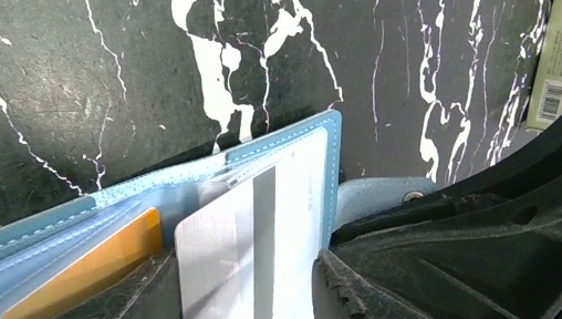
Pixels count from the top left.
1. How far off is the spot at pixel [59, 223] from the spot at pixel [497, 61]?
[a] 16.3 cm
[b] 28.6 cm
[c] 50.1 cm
b
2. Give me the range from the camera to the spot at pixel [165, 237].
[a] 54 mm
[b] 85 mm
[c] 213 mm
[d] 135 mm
d
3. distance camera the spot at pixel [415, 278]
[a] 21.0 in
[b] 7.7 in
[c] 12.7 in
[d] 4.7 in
b
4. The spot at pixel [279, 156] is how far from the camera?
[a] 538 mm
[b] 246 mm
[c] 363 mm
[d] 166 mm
d
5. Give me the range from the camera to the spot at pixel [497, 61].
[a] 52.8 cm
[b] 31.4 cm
b
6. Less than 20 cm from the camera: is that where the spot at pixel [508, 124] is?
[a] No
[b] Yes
a
